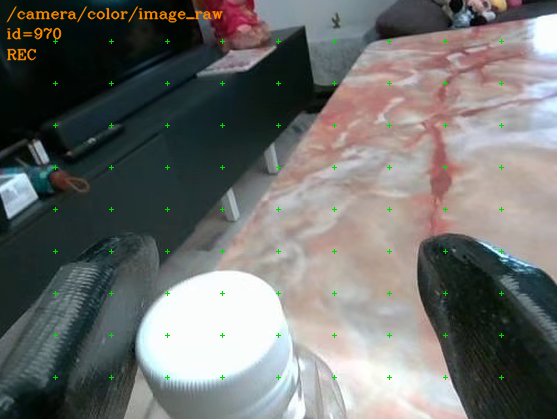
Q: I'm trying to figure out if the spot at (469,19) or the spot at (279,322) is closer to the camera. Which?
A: spot at (279,322)
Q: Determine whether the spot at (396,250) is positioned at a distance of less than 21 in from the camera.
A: yes
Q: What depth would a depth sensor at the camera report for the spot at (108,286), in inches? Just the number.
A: 2.7
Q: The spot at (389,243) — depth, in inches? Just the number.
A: 12.4
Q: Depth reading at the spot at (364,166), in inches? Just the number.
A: 16.4
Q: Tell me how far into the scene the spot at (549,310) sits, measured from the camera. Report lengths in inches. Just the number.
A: 2.7
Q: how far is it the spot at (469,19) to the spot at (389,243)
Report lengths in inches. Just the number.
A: 67.1
